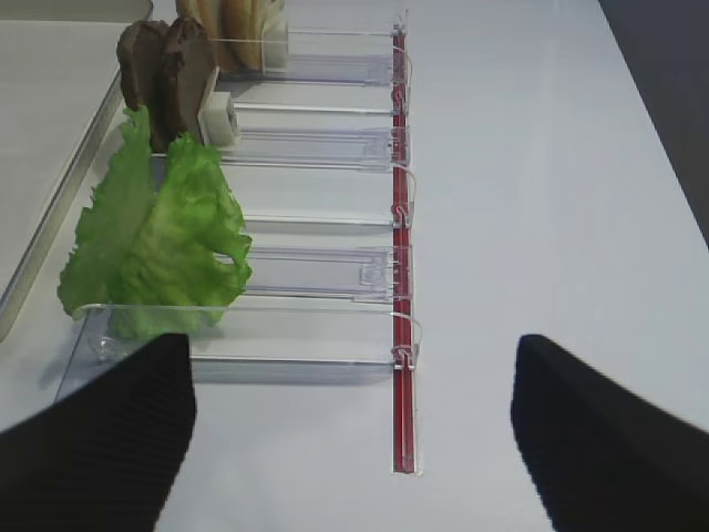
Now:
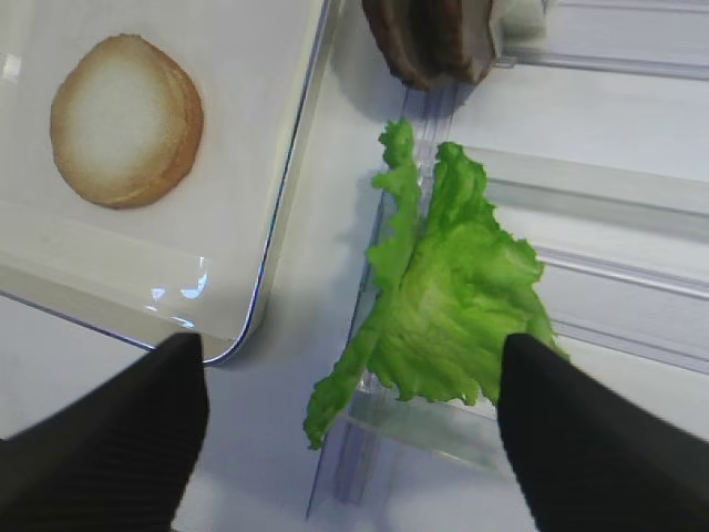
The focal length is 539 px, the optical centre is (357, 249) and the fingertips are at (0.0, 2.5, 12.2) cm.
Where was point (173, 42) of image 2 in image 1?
out of view
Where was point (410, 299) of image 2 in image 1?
[146, 229]
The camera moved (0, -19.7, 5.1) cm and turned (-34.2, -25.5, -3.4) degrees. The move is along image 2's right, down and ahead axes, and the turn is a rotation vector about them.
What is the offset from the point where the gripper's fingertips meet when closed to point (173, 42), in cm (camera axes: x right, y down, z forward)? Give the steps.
Match in image 1: out of view, so can't triangulate
Depth by eye: about 30.9 cm
Right of the camera: about -10.5 cm
Down from the camera: about -11.7 cm
Offset = (right, down, depth) - fingertips = (-10.5, -11.7, 30.9) - (0.0, 2.5, 12.2) = (-10.5, -14.2, 18.7) cm
Between the fingers? no
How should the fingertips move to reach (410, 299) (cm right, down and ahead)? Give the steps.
Match in image 1: (146, 229)
Lens distortion: small
Corrected for the turn = (146, 229) rotated by (34.2, 25.5, 3.4) degrees = (398, -144)
Shift in y = -144 - 299 = -443 px
Pixels from centre = -144 - 249 = -393 px
Depth = (focal length * move down - pixels from centre * move ahead) / shift = (539 * (-19.7) - (-393) * 5.1) / (-443) = (-10618.3 - (-2004.3)) / (-443) = -8614 / (-443) = 19.4 cm
Right of the camera = (x - centre x) * depth / focal length = (410 - 357) * 19.4 / 539 = 1.9 cm
Down from the camera = (y - centre y) * depth / focal length = (299 - 249) * 19.4 / 539 = 1.8 cm
Offset = (right, down, depth) - fingertips = (1.9, 1.8, 19.4) - (0.0, 2.5, 12.2) = (1.9, -0.7, 7.2) cm
Between the fingers? no
